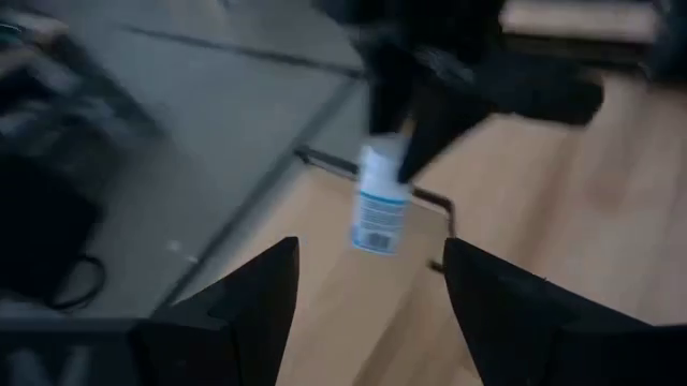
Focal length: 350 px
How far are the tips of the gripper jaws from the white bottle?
5.1 inches.

